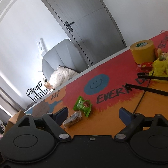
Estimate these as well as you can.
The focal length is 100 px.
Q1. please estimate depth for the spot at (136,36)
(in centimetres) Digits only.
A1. 101.2

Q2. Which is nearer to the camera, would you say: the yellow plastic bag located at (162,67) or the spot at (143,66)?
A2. yellow plastic bag located at (162,67)

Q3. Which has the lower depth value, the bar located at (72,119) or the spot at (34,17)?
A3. bar located at (72,119)

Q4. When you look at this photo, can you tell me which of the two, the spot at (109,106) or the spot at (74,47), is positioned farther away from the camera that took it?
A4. spot at (74,47)

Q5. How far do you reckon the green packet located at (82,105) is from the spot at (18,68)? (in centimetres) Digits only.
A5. 236.7

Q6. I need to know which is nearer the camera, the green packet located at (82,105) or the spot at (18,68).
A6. green packet located at (82,105)

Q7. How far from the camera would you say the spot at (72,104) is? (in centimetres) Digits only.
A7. 31.3

